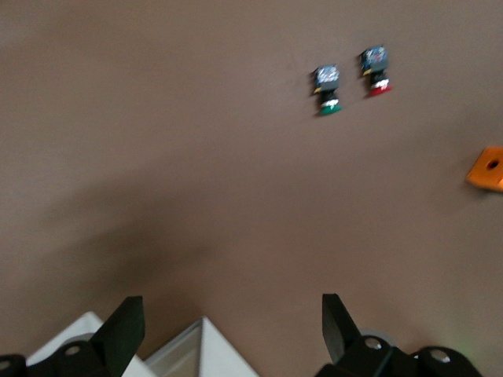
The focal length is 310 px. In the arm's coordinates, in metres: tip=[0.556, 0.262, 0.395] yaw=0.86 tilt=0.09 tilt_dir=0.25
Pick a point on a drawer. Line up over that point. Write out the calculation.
Drawer: at (208, 350)
Where the gripper would land: (229, 187)
Offset right in the picture ~ -0.043 m
Offset up in the picture ~ -0.258 m
Picture right, in the arm's axes = (cos(yaw), sin(yaw)) = (cos(0.86), sin(0.86)) = (0.652, 0.758)
Picture up, in the arm's axes = (-sin(yaw), cos(yaw)) = (-0.758, 0.652)
Move = offset right * picture right + offset up * picture up = -0.043 * (0.652, 0.758) + (-0.258) * (-0.758, 0.652) = (0.168, -0.201) m
Target = tip + move = (0.556, 0.262) + (0.168, -0.201) = (0.724, 0.061) m
Distance to move = sqrt(0.168**2 + (-0.201)**2) = 0.262 m
Already lined up (within 0.02 m)? 0.262 >= 0.02, so no
